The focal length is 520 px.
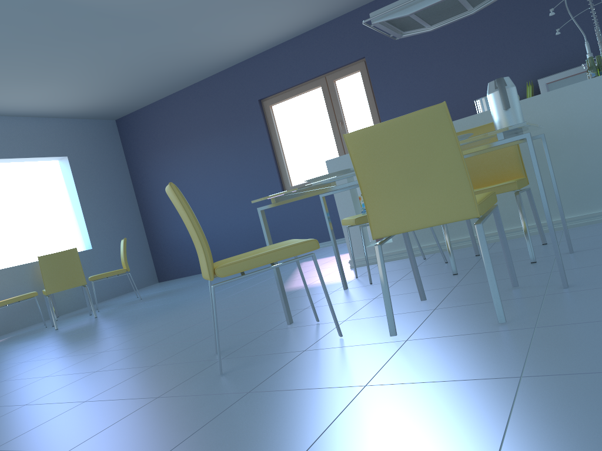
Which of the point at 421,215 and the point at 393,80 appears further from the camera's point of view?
the point at 393,80

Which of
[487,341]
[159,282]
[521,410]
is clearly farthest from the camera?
[159,282]

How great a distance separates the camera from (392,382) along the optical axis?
4.41 ft

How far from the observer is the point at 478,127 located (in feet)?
9.23

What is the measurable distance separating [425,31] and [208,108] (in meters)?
3.71

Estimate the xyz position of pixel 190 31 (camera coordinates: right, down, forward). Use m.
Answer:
(-1.10, -1.93, 5.17)

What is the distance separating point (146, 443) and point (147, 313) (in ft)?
9.81

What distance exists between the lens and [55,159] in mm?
6885

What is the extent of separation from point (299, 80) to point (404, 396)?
17.7 ft

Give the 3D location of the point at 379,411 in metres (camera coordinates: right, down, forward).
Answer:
(0.18, 0.42, 1.19)

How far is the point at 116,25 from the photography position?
4618 mm

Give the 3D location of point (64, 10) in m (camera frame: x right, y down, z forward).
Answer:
(-1.87, -1.70, 4.13)

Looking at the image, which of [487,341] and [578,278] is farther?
[578,278]

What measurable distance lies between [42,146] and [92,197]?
91 centimetres

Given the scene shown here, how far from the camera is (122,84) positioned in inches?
245

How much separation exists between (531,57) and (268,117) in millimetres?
3032

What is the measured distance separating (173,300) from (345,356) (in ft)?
10.8

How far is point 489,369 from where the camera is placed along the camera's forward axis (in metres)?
1.26

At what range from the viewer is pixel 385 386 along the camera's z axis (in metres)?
1.33

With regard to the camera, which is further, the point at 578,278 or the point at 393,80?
the point at 393,80

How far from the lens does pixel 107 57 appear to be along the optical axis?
17.4ft

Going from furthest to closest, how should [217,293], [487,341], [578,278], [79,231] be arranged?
[79,231] > [217,293] > [578,278] > [487,341]

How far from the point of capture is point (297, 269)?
461 centimetres
